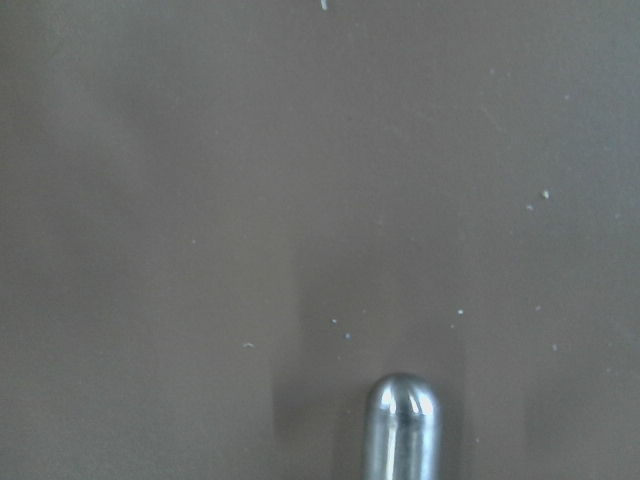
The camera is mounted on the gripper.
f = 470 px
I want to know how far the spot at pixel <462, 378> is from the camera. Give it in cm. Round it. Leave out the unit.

16

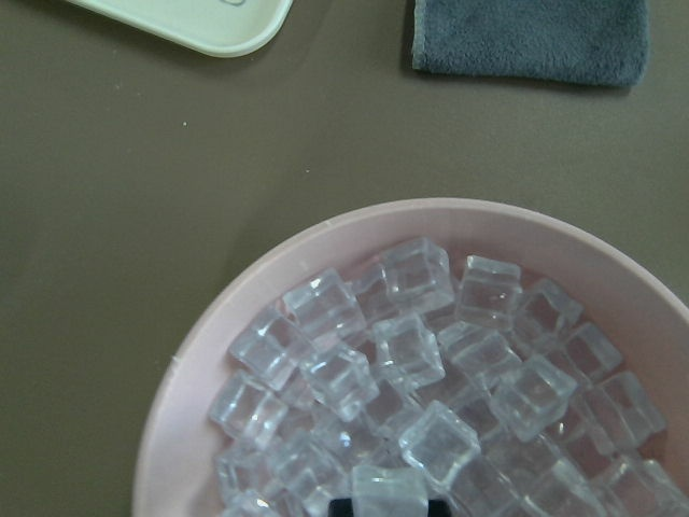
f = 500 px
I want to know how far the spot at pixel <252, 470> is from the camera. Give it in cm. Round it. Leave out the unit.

20

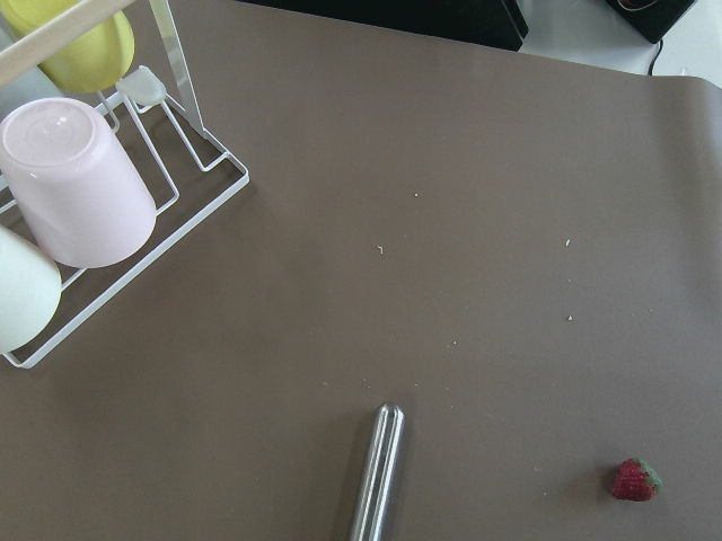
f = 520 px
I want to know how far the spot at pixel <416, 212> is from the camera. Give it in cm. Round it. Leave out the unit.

47

